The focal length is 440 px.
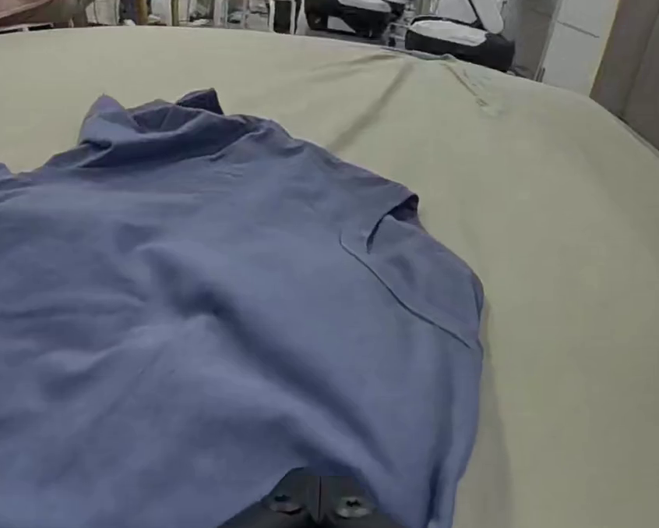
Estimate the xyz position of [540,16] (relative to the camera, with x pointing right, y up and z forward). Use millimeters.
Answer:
(1487, 1750, 2598)

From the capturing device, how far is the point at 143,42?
69.2cm

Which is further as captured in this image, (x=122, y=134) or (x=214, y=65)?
(x=214, y=65)

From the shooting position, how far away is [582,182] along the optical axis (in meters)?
0.46

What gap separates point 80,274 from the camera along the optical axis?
0.22m

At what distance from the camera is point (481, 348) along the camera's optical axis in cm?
23.0

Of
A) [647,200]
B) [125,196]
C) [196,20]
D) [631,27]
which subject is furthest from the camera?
[196,20]

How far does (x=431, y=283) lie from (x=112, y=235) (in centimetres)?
19.2

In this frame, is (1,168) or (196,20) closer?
(1,168)

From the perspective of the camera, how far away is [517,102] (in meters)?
0.68

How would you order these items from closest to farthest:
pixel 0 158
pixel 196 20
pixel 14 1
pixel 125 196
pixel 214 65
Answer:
1. pixel 125 196
2. pixel 0 158
3. pixel 214 65
4. pixel 14 1
5. pixel 196 20

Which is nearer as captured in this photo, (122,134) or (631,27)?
(122,134)

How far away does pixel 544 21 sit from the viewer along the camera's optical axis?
2.53 meters

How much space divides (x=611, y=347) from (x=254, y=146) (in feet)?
1.04

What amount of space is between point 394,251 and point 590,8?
10.014 ft

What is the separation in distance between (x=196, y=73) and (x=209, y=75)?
2.1 cm

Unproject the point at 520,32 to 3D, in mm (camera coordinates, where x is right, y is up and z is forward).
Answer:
(1450, 1767, 2891)

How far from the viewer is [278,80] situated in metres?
0.56

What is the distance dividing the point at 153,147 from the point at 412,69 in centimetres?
55.0

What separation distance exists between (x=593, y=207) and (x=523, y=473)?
33.9 centimetres

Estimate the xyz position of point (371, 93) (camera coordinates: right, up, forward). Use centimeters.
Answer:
(5.7, 23.1, 57.2)

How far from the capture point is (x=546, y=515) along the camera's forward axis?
16.5cm

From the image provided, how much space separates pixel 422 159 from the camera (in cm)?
42.4
